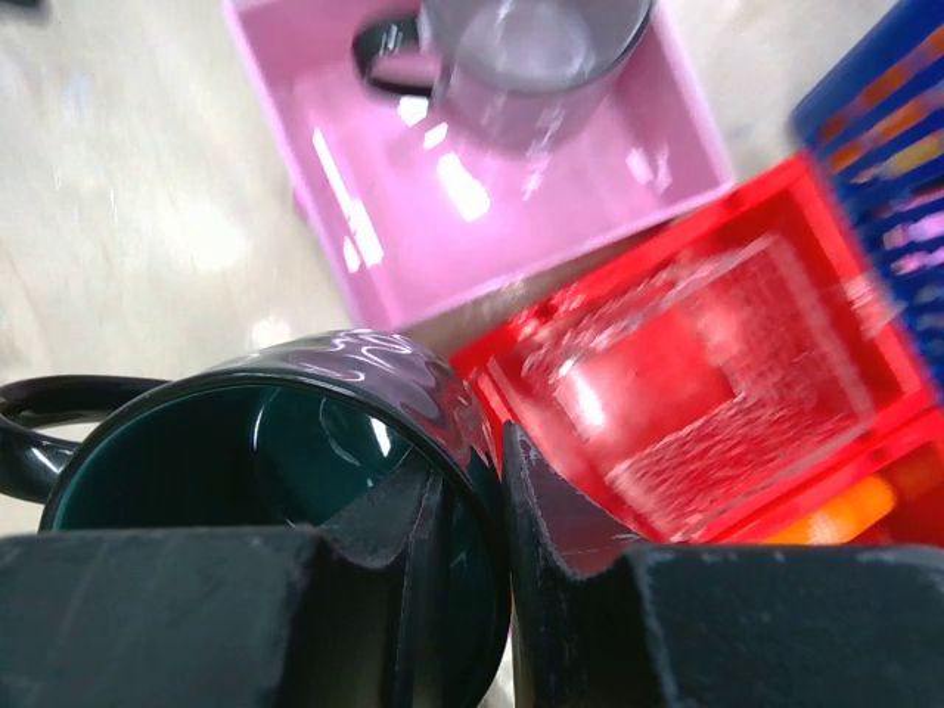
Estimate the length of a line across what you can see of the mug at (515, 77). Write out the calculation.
Real size: about 10.2 cm
Endpoints: (363, 77), (615, 77)
Size in the image = 615 - 363 = 252 px
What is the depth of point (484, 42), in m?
0.298
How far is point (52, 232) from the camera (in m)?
0.305
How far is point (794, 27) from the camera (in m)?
0.309
